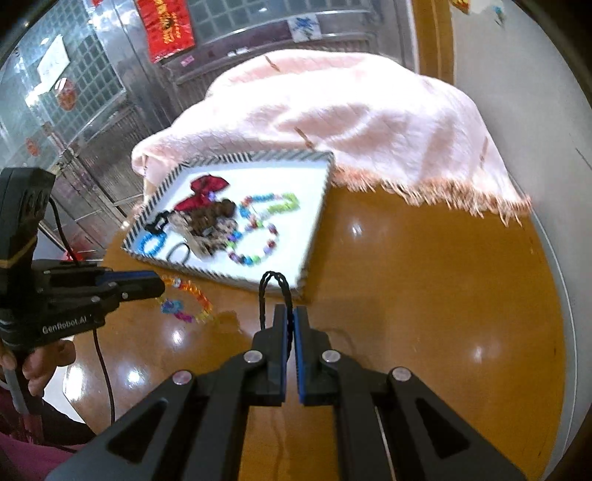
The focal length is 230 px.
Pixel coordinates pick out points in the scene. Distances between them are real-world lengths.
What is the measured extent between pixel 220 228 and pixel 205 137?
195 millimetres

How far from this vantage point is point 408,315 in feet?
0.66

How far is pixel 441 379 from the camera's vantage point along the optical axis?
154mm

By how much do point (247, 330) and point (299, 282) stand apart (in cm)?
8.0

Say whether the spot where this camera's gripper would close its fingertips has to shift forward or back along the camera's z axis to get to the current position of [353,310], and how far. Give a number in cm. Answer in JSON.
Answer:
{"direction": "forward", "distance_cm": 9.2}

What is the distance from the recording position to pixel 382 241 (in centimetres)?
25.9

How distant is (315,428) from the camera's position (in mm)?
162

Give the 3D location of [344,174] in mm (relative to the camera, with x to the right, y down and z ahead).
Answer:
(92, -124, 337)

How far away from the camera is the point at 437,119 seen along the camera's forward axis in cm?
21.8

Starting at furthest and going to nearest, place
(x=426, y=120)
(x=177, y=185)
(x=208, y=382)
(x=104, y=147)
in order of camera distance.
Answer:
(x=104, y=147), (x=177, y=185), (x=426, y=120), (x=208, y=382)

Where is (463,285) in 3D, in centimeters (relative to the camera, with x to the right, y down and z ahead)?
(20.2, 3.7, 19.8)

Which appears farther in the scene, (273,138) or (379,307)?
(273,138)

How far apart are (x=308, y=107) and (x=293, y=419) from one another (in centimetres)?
42.2

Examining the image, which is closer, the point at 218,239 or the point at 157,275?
the point at 157,275

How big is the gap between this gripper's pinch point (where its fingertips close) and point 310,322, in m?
0.11

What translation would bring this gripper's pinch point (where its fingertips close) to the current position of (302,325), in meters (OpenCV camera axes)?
(0.007, -0.003, -0.028)

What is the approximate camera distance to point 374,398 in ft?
0.20

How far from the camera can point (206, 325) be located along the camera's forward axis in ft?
0.82

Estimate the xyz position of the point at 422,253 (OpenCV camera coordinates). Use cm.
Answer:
(16.2, 0.0, 23.6)

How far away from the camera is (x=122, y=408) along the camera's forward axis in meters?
0.20

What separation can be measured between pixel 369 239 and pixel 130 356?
1.206ft

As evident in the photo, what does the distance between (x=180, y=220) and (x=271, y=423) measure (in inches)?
12.11

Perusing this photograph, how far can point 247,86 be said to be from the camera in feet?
1.35

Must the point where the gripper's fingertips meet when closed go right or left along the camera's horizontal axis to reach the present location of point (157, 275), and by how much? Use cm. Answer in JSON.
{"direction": "left", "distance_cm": 11.0}

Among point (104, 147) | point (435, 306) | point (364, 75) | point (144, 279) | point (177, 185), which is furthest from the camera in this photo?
point (104, 147)

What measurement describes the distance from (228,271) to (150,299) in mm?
139

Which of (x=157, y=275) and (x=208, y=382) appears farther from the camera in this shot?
(x=157, y=275)
